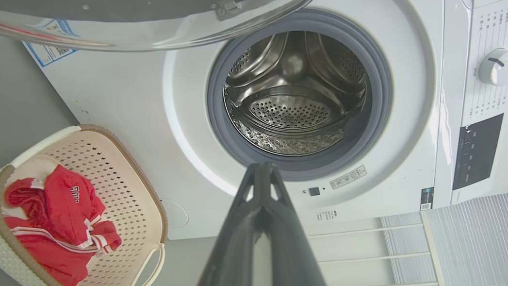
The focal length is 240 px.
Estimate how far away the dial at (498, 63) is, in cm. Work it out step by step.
Actual span: about 5.8 cm
Endpoints: (494, 85), (502, 48)
Span in pixels = sqrt((502 - 494)^2 + (85 - 48)^2) = 38 px
Distance from the camera = focal length * actual span / span in pixels = 240 * 5.8 / 38 = 36.6 cm
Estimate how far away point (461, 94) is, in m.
0.399
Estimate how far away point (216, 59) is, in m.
0.431
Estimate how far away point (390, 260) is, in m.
1.766
